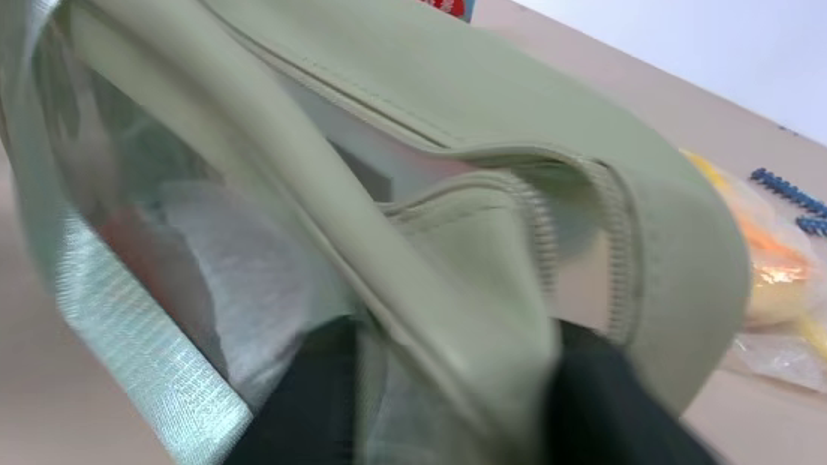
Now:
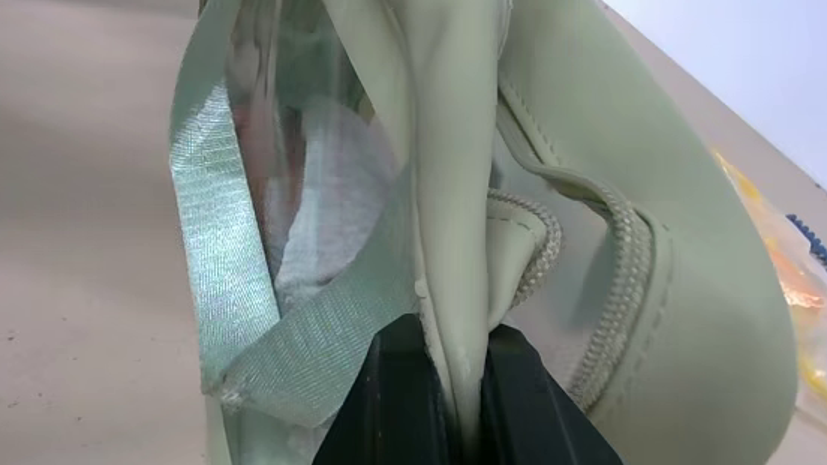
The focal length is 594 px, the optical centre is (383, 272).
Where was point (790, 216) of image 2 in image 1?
[755, 174]
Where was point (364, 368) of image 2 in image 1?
on the gripper
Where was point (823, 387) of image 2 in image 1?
out of view
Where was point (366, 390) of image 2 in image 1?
on the gripper
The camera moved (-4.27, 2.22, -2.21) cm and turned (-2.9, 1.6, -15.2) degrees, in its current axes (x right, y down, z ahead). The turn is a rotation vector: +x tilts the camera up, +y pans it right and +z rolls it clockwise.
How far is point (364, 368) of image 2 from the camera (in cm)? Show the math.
Match in image 1: it moves with the camera, so can't triangulate
Estimated depth ≈ 7.2 cm
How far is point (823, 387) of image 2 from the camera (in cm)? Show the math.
Match in image 1: out of view, so can't triangulate
Estimated depth ≈ 33.9 cm
